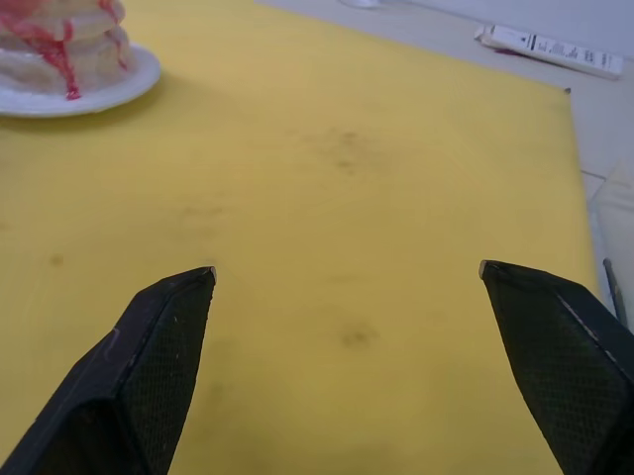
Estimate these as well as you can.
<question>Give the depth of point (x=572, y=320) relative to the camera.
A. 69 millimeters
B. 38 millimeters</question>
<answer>A</answer>
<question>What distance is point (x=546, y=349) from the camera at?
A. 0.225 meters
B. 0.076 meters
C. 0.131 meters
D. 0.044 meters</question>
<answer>B</answer>
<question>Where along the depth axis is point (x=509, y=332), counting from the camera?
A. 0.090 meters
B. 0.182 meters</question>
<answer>A</answer>
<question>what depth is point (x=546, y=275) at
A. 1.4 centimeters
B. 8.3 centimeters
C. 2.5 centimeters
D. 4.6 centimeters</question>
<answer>B</answer>
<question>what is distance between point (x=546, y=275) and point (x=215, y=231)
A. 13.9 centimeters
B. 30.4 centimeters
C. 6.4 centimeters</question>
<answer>A</answer>
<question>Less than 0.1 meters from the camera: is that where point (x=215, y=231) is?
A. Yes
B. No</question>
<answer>B</answer>
